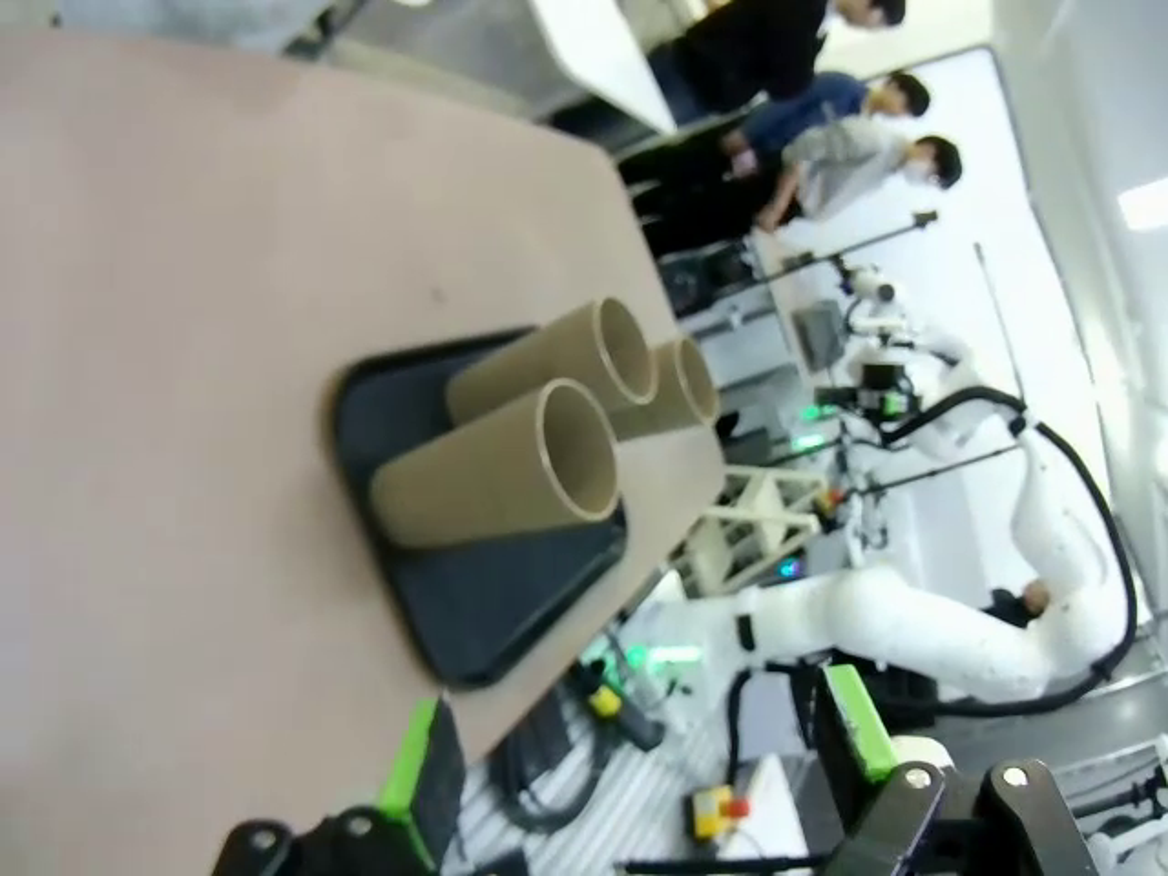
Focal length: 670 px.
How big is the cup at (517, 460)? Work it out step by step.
Actual size ≈ 17.0 cm
Edges: (372, 483), (613, 445)
Size in the image = √((613 − 372)² + (483 − 445)²) = 244 px
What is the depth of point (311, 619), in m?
0.386
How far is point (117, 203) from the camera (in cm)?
32.5
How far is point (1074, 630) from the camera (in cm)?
67.2
